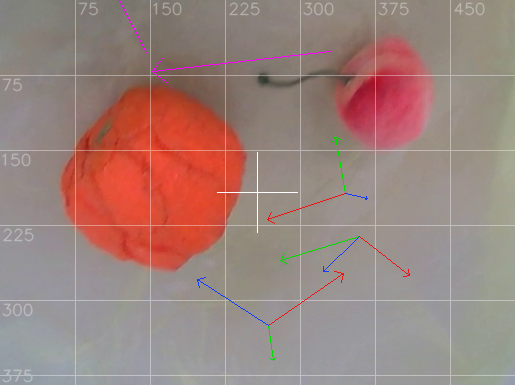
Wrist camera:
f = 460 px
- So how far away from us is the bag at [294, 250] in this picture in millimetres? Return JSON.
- {"answer_mm": 243}
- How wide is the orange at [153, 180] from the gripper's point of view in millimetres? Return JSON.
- {"answer_mm": 57}
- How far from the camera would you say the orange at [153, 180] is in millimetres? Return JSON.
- {"answer_mm": 141}
